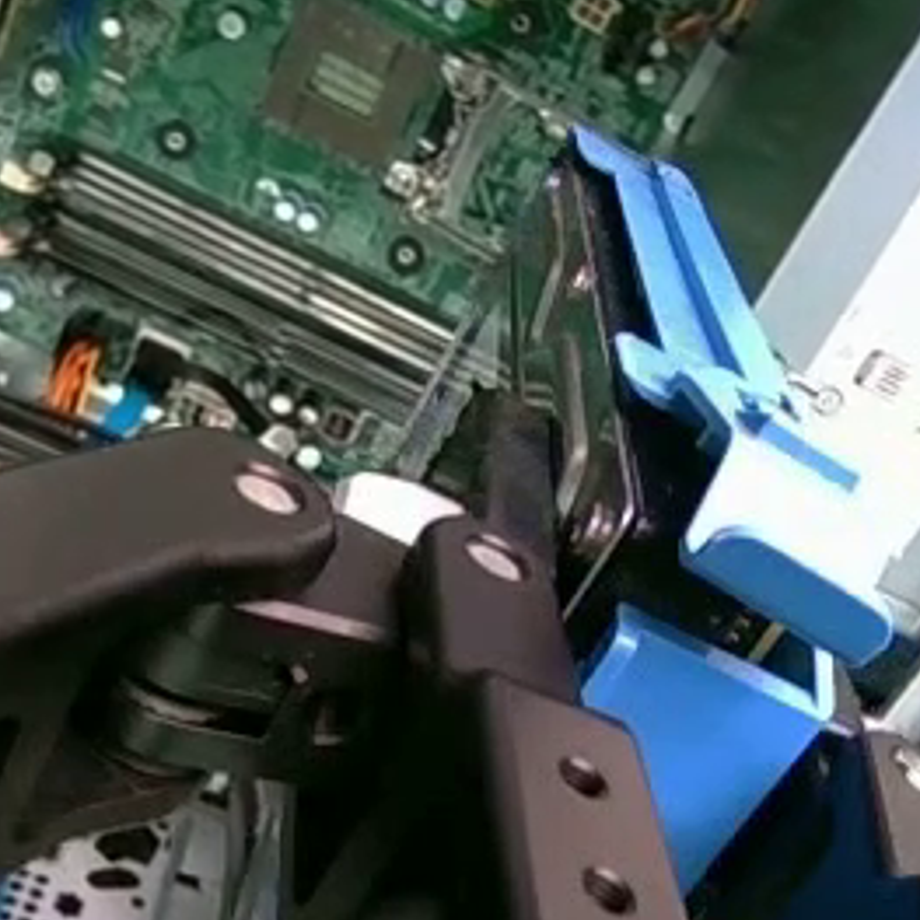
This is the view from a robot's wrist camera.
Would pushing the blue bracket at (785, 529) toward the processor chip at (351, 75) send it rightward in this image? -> no
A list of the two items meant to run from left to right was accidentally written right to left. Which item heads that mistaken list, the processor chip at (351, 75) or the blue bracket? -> the blue bracket
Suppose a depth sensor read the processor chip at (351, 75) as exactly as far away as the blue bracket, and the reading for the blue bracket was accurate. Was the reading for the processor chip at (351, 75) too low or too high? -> too low
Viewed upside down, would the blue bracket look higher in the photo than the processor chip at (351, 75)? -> yes
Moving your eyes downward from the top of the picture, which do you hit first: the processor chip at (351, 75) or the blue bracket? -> the processor chip
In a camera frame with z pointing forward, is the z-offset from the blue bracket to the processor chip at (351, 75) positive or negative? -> positive
